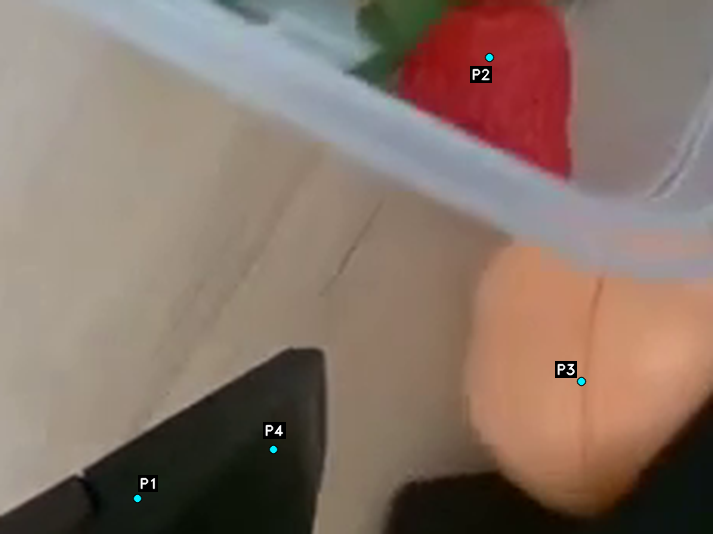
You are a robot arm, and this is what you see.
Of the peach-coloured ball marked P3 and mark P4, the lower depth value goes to mark P4.
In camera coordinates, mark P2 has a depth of 165 mm.
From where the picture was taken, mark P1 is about 73 mm away.
